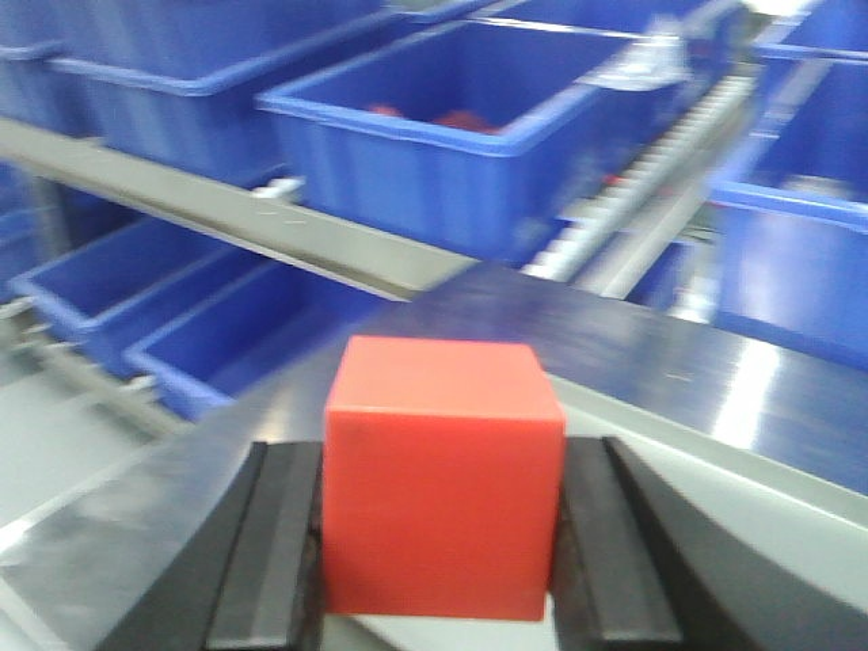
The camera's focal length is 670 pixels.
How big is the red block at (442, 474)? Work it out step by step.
Physical span ≈ 4.5 cm
Edge pixels: (437, 615), (448, 340)
Span in pixels = √((448 - 437)² + (615 - 340)²) = 275 px
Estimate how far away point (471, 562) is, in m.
0.106
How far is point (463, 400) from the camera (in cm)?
10.0
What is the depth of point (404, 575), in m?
0.106
